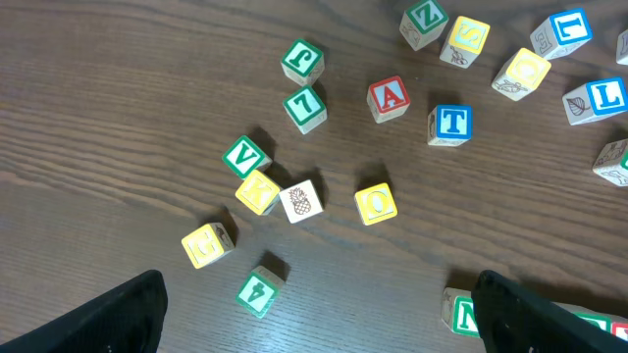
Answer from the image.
Input: Seen from the wrist camera, is moving the yellow block @ [469, 29] toward the yellow-faced cube @ [374, 199] a move to the right or to the left?
Output: left
Input: is the yellow-faced cube @ [374, 199] less than 10mm across
Reply YES or NO.
Output: NO
Input: Tell me whether the yellow block @ [469, 29] is left or right of the blank yellow cube @ [208, 244] in the image.
Output: right
Input: For the yellow-faced cube @ [374, 199] to reach the yellow block @ [469, 29], which vertical direction in the image does it need to move?
Output: up
Input: In the robot's view, is the blank yellow cube @ [208, 244] wider than 70mm? Reply YES or NO.
Output: NO
Input: Is the yellow block @ [469, 29] wider than what fits between fingers that open to 70mm? Reply YES or NO.
Output: NO
Input: Up or down in the image: which way must the yellow block @ [469, 29] move to reach the blank yellow cube @ [208, 244]?
Output: down
